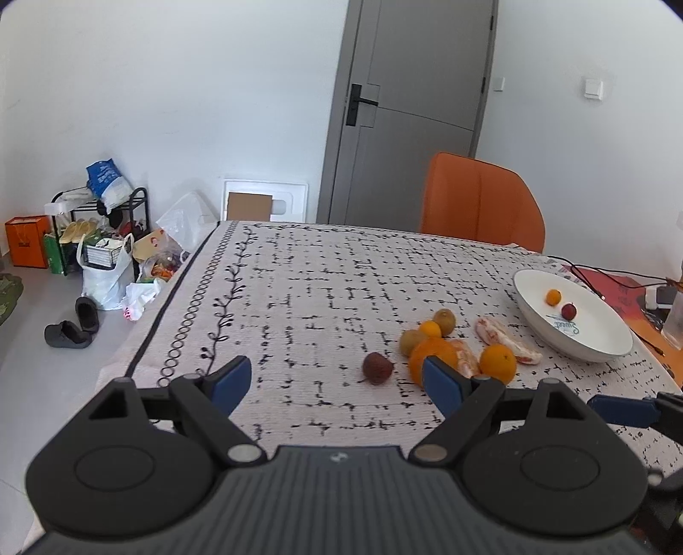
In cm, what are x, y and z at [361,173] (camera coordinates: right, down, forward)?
(12.6, -61.4, 168.0)

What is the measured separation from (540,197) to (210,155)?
5.449ft

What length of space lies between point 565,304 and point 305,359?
40.6 cm

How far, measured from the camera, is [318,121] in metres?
1.516

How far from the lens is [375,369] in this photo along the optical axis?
0.241 meters

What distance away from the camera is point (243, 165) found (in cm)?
157.9

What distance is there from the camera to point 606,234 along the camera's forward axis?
0.827 meters

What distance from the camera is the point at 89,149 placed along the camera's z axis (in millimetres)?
1326

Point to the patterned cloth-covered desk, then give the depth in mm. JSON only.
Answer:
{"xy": [325, 273], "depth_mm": 392}

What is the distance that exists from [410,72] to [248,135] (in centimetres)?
94.2

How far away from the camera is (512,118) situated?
1.310 m

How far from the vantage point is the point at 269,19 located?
1.187 metres

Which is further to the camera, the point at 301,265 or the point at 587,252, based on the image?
the point at 587,252

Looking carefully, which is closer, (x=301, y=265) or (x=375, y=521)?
(x=375, y=521)

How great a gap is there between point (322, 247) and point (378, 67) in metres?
1.455

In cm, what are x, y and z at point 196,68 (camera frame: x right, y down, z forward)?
(-75.2, -113.7, 126.4)

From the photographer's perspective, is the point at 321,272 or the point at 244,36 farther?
the point at 244,36

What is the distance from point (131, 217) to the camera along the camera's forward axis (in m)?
1.408
